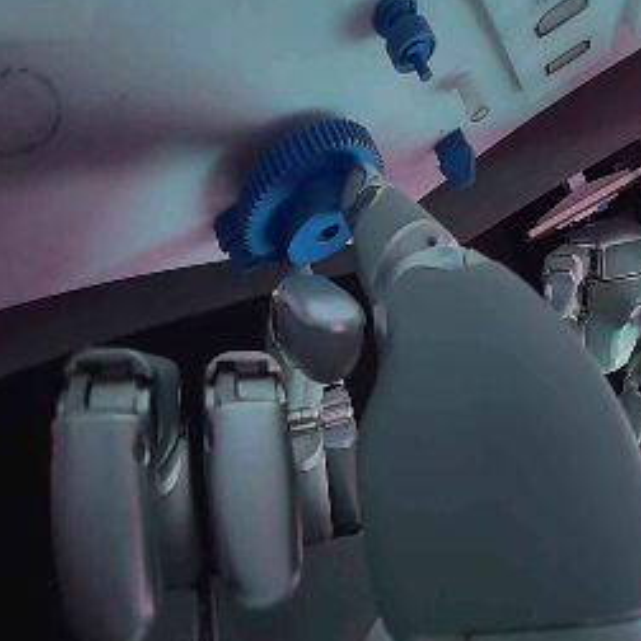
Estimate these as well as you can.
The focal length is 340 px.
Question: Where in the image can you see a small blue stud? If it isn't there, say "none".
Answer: (403, 31)

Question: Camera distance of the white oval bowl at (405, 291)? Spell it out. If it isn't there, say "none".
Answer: none

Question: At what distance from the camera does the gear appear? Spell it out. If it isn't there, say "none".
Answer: thirteen centimetres

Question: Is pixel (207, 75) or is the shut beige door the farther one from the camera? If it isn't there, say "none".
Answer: none

